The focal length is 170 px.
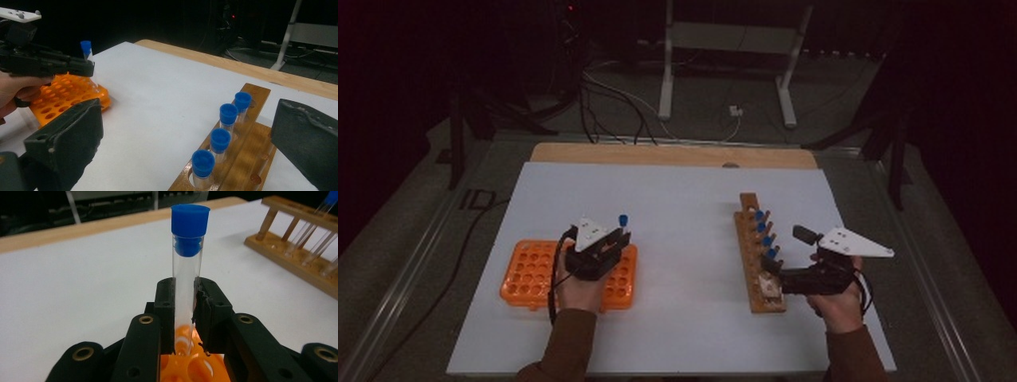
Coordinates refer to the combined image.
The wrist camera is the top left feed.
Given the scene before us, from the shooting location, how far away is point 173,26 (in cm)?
167.0

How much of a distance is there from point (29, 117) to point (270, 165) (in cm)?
46.4

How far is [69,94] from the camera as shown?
0.347m

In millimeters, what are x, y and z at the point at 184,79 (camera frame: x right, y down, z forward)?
(40, -41, 439)

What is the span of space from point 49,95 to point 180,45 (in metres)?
1.541

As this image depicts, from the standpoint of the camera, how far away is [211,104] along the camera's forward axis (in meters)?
0.354

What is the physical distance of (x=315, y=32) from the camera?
131.0cm

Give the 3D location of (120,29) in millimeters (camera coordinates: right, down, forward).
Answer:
(-356, -487, 1283)

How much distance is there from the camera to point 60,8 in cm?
89.0

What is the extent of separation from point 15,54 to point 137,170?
0.248 m

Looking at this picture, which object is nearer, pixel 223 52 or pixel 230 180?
pixel 230 180

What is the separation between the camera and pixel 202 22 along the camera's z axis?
1518 mm

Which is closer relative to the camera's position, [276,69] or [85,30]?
[85,30]

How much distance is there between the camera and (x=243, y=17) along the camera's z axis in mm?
1838

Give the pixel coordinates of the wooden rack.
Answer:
(239, 158)

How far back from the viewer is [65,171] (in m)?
0.061

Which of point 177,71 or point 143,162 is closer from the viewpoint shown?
point 143,162

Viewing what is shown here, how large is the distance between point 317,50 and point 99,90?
2145 mm
